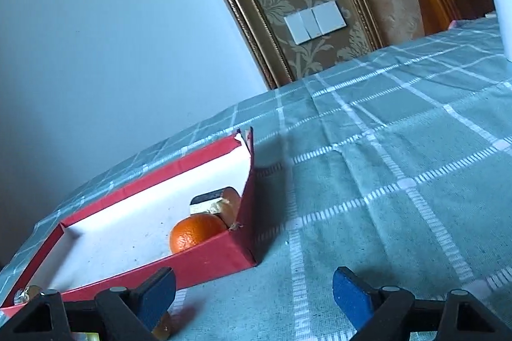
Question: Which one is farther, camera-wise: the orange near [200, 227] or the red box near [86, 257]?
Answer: the red box

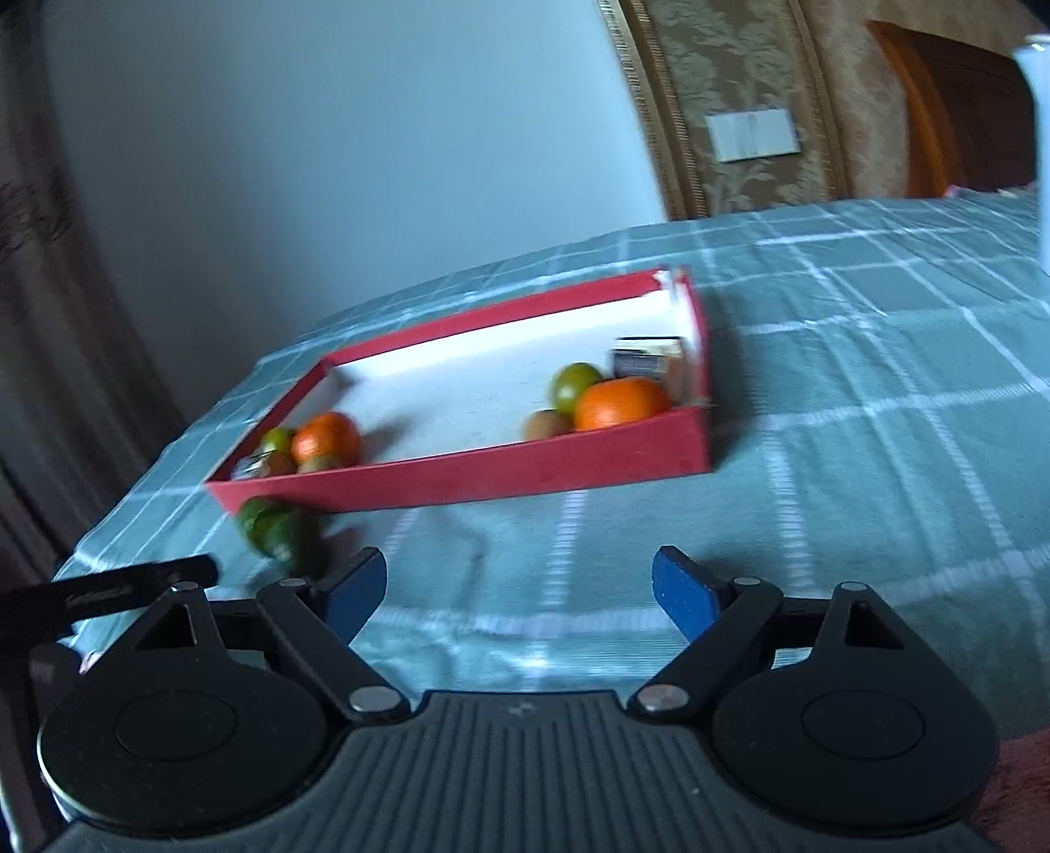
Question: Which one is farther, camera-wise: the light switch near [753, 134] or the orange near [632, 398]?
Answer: the light switch

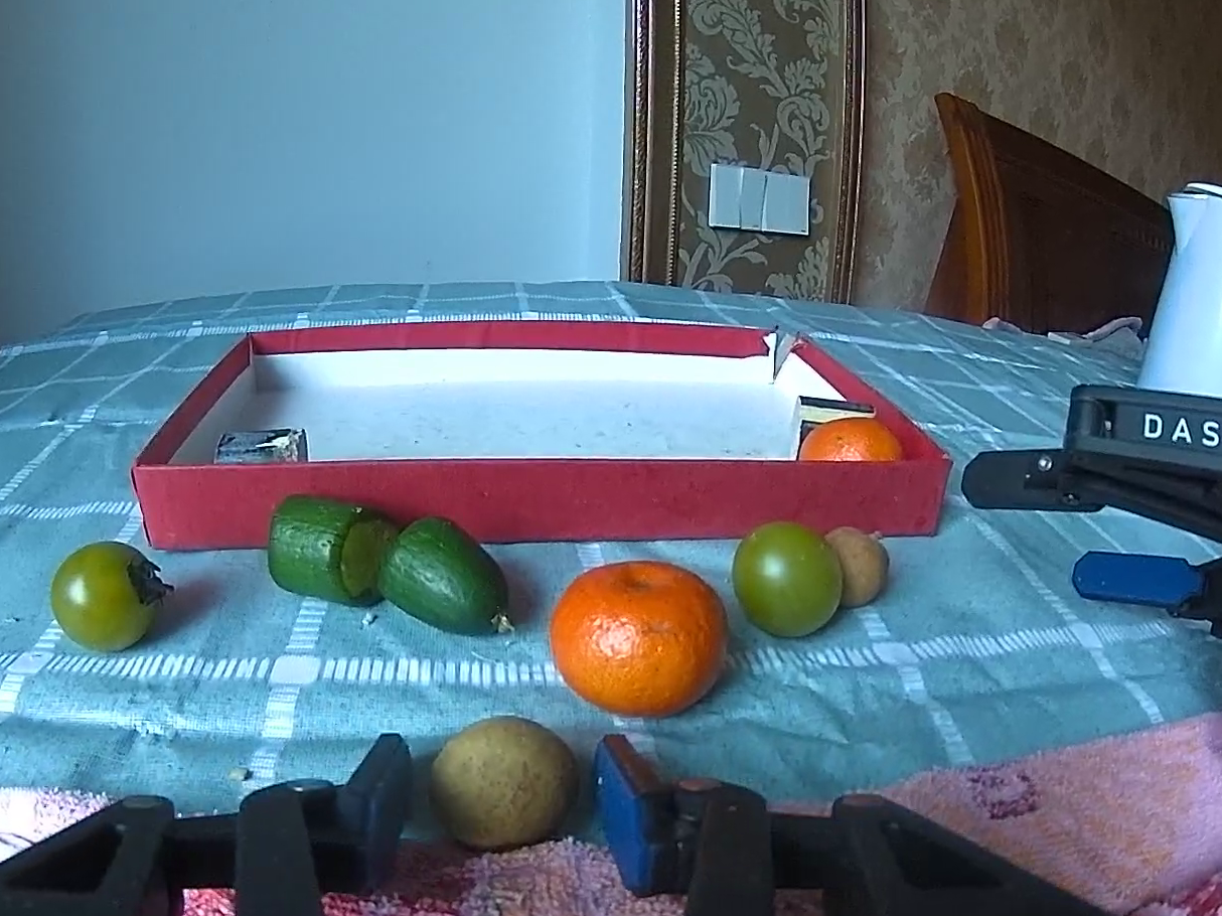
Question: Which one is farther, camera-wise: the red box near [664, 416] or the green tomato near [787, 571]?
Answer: the red box

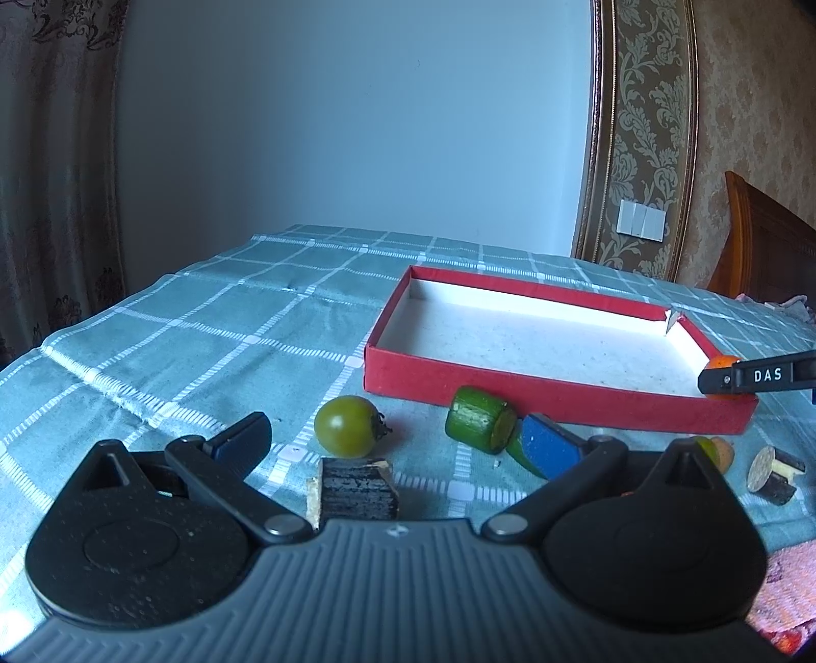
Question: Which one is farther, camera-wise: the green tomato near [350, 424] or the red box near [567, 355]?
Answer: the red box

